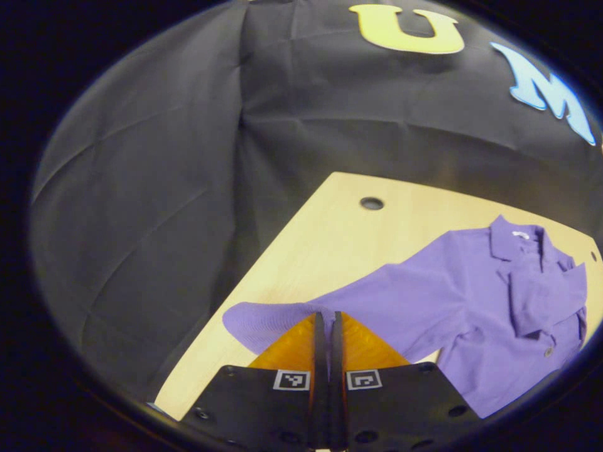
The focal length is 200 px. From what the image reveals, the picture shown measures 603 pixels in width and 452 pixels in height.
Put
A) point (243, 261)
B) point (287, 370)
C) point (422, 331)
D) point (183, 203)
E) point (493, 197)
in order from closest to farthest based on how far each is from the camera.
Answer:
point (287, 370), point (422, 331), point (493, 197), point (183, 203), point (243, 261)

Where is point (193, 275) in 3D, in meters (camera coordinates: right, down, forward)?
(-0.455, 0.224, 0.726)

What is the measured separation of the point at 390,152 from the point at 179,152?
700 mm

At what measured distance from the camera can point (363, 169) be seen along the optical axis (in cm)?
58.6

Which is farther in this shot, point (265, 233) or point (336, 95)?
point (265, 233)

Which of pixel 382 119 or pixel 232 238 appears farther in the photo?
pixel 232 238

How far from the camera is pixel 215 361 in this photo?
7.77 inches

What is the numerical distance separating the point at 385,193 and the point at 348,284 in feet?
1.04

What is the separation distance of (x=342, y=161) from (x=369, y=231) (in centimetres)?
35.7

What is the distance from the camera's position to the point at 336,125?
0.55 metres

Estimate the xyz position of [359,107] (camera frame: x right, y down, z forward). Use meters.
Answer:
(0.156, -0.399, 0.475)

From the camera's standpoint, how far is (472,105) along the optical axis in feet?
0.90

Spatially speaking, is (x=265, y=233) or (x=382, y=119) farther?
(x=265, y=233)

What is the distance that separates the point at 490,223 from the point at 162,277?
102.6 centimetres

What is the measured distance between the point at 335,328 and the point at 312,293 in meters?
0.17

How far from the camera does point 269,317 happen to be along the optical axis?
0.473ft

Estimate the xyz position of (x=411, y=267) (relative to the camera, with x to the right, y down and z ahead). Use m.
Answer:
(0.167, 0.073, 0.267)

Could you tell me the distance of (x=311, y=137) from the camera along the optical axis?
62.7 cm

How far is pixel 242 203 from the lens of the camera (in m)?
0.94

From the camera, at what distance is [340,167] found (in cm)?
63.3

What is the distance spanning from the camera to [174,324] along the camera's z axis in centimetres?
61.8

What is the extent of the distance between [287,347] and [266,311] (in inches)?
2.51

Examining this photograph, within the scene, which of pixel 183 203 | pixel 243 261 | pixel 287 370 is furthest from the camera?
pixel 243 261
